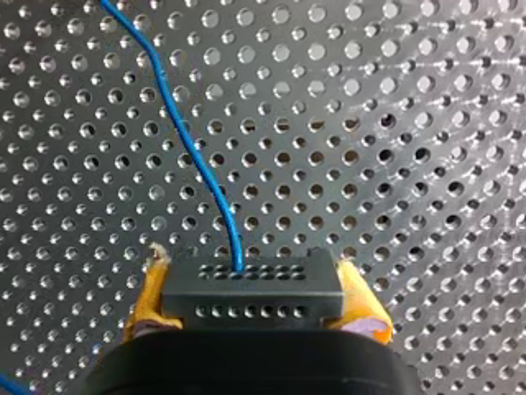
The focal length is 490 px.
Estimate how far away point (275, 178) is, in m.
0.301
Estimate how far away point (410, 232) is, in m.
0.301
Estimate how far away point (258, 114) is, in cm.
29.2
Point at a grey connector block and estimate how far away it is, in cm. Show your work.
Location: (283, 295)
Opposite edges: (163, 288), (341, 288)
Apparent size = 341 - 163 = 178 px
Real size ≈ 3.9 cm
Distance = focal length × real size / apparent size = 490 × 3.9 / 178 = 10.7 cm
